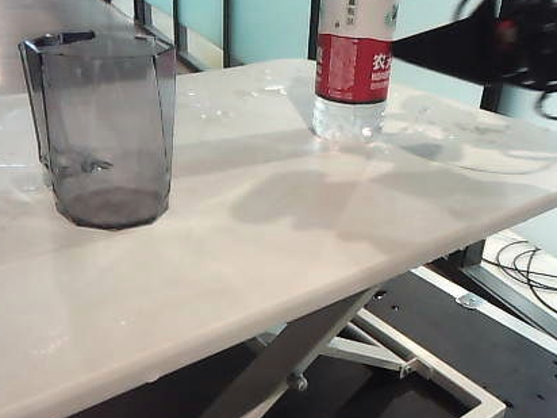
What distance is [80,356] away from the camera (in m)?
0.270

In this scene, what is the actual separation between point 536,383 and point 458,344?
0.105 m

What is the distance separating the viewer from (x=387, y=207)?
1.407 feet

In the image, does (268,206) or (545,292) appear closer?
(268,206)

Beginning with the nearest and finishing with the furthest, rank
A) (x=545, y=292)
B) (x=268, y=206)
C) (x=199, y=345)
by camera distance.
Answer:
(x=199, y=345) → (x=268, y=206) → (x=545, y=292)

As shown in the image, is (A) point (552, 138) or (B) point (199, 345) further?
(A) point (552, 138)

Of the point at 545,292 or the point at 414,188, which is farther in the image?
the point at 545,292

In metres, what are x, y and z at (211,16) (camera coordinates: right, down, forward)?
(-0.358, -1.030, 3.382)

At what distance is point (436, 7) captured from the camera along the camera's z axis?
68.50 inches

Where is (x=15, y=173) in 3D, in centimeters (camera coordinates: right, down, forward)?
(-18.9, -2.5, 45.1)

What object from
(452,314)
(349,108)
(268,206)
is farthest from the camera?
(452,314)

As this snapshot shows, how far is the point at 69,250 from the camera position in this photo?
1.156 ft

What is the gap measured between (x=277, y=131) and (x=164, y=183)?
0.202 meters

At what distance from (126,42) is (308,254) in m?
0.167

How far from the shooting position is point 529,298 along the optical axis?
5.514 feet

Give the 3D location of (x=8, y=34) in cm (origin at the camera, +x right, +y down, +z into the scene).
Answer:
(-187.3, -120.9, 442.6)

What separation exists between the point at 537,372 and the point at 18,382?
673mm

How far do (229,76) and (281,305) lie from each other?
49.5cm

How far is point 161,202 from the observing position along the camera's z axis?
395 millimetres

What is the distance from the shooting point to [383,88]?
21.05 inches

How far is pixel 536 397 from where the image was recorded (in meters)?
0.713

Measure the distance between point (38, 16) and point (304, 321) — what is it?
5.108 metres

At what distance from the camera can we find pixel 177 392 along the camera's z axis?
663 mm
